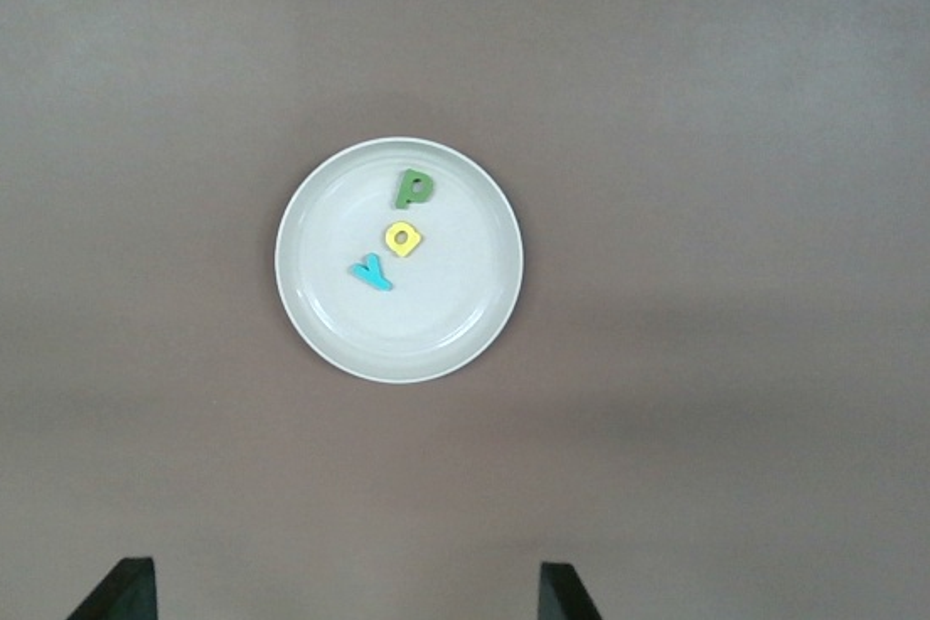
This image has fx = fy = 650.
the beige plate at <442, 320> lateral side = Right
